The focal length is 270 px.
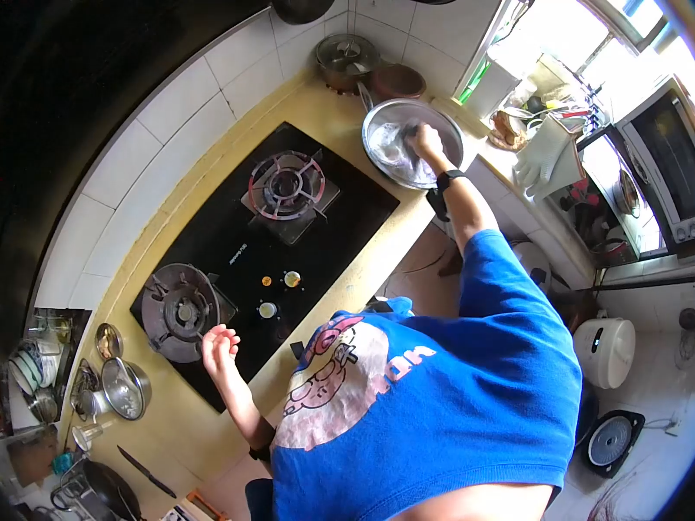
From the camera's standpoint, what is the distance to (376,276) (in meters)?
0.656

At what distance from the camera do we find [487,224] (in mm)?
350

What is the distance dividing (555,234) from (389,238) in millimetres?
732

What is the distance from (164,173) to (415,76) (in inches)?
29.85

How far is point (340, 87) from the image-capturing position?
29.06 inches

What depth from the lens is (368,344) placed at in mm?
306

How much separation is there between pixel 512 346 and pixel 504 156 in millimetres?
917

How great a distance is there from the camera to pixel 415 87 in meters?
0.646

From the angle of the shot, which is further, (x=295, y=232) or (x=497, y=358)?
(x=295, y=232)

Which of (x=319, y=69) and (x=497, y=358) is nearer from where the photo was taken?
(x=497, y=358)

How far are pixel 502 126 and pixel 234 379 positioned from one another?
45.16 inches

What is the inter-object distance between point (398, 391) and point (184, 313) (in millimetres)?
572

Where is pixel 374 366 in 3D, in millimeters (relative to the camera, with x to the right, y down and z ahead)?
(29, 112, 265)

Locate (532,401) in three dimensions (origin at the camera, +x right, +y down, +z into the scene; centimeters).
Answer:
(14.1, 10.5, 14.4)

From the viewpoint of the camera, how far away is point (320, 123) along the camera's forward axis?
737 millimetres

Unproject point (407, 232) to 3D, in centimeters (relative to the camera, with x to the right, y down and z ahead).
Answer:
(15.4, -7.2, 67.0)

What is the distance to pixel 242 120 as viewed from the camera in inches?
25.95

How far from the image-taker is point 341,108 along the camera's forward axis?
2.470 feet

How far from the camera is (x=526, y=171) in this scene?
29.00 inches

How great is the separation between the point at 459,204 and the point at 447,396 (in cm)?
30.0
